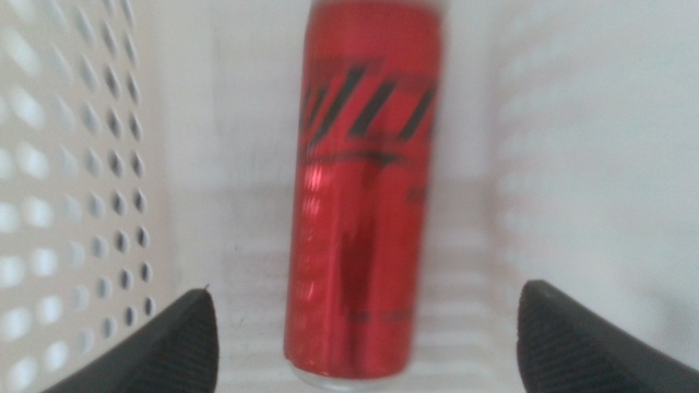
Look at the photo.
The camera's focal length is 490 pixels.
Using the gripper's own axes, the move from the fingertips to the red can is 0 millimeters left, 0 millimeters up and 68 millimeters forward.
